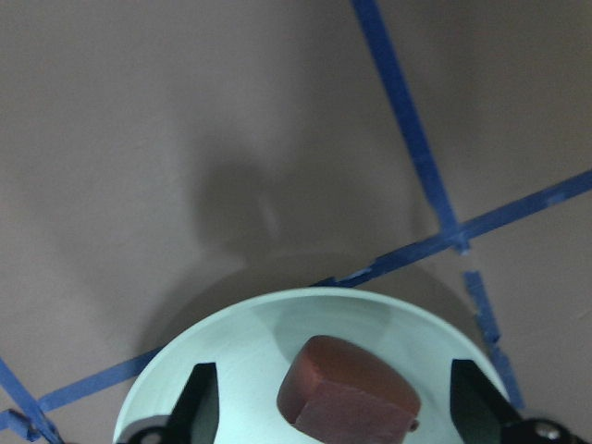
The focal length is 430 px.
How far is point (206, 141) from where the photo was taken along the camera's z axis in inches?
7.56

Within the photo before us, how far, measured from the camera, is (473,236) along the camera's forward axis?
21.2 centimetres

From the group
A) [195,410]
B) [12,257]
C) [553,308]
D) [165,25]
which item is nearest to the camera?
[195,410]

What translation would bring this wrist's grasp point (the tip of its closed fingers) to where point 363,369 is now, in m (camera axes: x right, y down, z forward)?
(0.017, 0.008, 0.033)

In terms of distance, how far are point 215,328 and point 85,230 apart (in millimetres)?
76

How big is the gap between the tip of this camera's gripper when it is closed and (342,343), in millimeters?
47

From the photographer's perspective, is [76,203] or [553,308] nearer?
[76,203]

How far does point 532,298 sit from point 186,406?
0.187 meters

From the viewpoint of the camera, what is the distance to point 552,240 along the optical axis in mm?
216

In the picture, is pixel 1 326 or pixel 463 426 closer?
pixel 463 426

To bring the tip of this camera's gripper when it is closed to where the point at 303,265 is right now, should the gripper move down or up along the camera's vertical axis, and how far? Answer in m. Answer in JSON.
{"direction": "up", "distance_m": 0.037}

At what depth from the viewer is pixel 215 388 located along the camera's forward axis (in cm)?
14.3

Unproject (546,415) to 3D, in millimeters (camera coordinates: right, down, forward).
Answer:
(143, 111, 247)

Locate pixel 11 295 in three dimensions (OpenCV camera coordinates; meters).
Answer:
(-0.139, 0.035, 0.207)

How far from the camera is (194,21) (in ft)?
0.584

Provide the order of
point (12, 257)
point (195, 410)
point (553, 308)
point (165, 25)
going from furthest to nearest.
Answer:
point (553, 308) → point (12, 257) → point (165, 25) → point (195, 410)

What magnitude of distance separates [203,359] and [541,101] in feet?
0.661

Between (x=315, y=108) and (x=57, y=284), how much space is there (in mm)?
148

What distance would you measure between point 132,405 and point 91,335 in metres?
0.043

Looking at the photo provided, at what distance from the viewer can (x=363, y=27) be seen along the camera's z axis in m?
0.182

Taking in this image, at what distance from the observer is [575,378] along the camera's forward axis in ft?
0.791

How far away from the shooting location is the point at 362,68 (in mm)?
187

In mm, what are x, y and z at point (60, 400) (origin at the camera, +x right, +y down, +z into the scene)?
(-125, 93, 225)

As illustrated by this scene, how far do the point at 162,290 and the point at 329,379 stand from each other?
0.092 meters

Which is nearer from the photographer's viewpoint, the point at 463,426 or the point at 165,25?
the point at 463,426

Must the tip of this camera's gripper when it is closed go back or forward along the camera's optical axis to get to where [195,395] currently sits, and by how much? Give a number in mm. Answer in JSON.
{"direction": "back", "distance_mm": 35}

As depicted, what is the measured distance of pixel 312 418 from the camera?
0.181m
